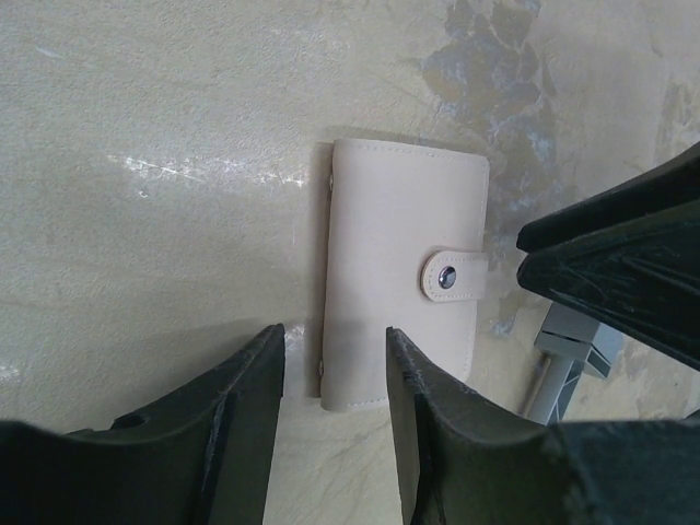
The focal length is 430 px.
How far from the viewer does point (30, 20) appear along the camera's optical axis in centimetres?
11.0

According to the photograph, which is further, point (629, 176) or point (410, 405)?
point (629, 176)

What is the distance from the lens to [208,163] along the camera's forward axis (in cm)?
13.9

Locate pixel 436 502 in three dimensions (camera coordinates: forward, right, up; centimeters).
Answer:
(6.3, 1.2, -3.5)

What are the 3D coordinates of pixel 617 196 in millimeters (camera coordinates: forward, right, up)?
(181, 112, 30)

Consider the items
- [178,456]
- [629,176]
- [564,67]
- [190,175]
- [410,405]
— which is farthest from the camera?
[629,176]

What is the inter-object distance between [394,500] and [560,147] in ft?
0.691

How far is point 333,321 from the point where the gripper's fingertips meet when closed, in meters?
0.014

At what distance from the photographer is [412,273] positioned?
17.0 cm

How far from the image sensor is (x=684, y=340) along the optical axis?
14.6cm

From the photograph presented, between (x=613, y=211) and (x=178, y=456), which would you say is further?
(x=613, y=211)

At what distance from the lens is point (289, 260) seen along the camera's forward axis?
0.159 m

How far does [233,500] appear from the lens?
8.3 cm

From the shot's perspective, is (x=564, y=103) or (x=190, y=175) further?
(x=564, y=103)

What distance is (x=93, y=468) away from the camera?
0.142ft

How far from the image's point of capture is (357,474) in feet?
0.628

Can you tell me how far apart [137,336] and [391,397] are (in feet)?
0.268

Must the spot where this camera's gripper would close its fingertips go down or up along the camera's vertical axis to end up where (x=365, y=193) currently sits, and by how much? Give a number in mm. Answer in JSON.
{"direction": "up", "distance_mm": 51}

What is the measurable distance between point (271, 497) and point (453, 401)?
0.120 m

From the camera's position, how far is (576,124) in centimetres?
24.8

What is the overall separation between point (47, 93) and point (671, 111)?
37.7 cm

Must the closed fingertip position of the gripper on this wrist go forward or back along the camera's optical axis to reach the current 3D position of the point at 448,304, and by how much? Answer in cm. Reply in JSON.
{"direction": "forward", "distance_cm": 3.5}

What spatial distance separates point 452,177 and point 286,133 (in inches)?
2.71

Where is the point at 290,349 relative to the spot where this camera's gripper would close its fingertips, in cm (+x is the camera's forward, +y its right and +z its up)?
(1.6, -1.8, -0.8)

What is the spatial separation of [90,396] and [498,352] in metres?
0.192

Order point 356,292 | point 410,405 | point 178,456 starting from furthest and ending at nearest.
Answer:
point 356,292 → point 410,405 → point 178,456

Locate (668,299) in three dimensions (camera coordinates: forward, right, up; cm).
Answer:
(14.7, 10.8, -1.2)
